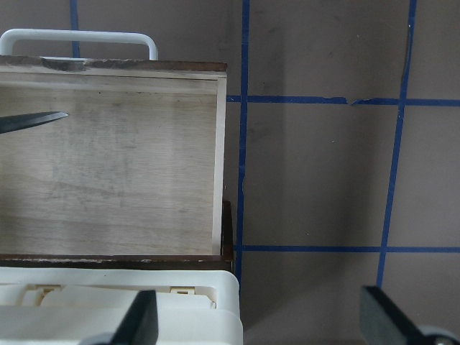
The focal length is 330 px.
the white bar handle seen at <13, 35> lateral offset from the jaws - 24.2 centimetres to the left.
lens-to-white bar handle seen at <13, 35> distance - 34.6 centimetres.
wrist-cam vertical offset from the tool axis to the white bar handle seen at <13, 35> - 18.4 centimetres up.
